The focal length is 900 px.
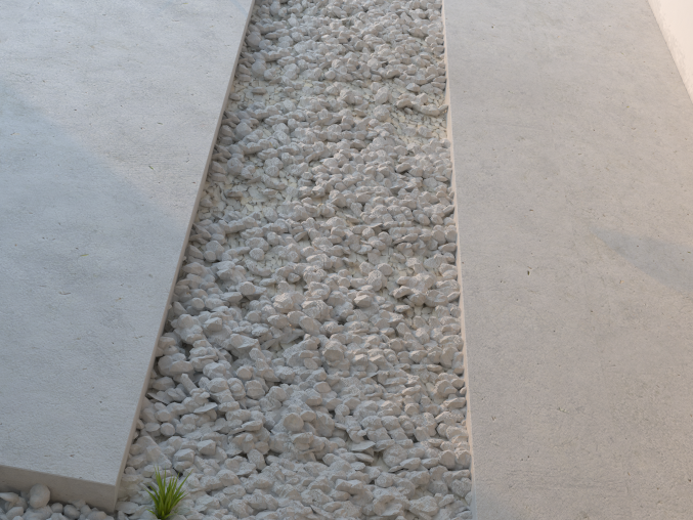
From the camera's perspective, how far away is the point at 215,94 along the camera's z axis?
314 centimetres

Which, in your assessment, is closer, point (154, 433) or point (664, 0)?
point (154, 433)

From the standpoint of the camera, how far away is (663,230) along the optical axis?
321 centimetres

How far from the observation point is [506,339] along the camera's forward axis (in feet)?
8.56

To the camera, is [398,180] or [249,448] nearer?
[249,448]

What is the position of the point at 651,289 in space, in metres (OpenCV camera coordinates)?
(0.97, 0.10, 2.94)

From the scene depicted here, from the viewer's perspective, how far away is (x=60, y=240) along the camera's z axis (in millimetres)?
2422

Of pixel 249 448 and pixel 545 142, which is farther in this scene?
pixel 545 142

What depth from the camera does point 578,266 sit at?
9.68 ft

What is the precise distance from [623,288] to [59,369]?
1.77 meters

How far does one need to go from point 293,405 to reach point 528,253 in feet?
3.56

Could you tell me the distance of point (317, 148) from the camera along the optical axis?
10.4ft

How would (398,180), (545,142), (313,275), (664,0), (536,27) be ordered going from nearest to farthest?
(313,275) → (398,180) → (545,142) → (536,27) → (664,0)

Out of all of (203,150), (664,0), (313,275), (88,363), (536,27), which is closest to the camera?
(88,363)

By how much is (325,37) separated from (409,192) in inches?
40.4

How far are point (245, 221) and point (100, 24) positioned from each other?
43.6 inches

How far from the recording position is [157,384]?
2.23 metres

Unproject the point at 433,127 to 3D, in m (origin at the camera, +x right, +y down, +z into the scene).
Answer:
(0.33, -0.50, 3.51)

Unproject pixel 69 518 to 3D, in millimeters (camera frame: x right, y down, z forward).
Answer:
(-605, 563, 1905)

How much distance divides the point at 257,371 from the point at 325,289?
1.27ft

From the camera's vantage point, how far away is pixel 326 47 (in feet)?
12.2

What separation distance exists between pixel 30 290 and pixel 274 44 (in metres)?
1.82

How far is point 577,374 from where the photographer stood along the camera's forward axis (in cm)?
256
